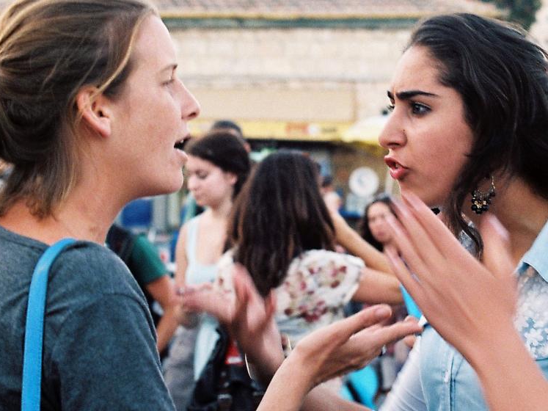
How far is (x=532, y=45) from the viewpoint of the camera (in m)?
2.18

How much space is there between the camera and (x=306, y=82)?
67.4ft

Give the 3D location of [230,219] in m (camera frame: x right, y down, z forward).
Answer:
(-0.22, 0.07, 4.49)

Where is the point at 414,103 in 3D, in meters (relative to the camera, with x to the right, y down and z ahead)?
(0.34, -0.25, 2.11)

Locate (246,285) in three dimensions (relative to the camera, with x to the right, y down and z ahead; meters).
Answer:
(-0.06, 0.18, 1.97)

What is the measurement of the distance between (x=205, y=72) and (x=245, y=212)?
1674cm

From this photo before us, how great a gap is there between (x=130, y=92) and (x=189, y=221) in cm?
356

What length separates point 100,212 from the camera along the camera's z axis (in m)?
1.82

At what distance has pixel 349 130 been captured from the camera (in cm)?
1524

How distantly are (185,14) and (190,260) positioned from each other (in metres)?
16.1

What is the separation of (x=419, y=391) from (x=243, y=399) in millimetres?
1885

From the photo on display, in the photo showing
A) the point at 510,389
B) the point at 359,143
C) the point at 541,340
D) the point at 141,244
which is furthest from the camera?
the point at 359,143

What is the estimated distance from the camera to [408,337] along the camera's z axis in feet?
7.66

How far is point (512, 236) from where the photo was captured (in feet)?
7.10

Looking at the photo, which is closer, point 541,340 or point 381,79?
point 541,340

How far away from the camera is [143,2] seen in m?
1.89

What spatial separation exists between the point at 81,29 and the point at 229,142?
347 centimetres

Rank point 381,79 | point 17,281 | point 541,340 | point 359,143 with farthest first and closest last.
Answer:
point 381,79 → point 359,143 → point 541,340 → point 17,281

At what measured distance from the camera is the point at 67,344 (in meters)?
1.51

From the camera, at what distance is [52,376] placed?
1532 mm

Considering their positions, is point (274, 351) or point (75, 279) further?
point (274, 351)

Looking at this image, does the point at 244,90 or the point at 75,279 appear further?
the point at 244,90

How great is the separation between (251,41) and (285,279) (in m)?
17.0
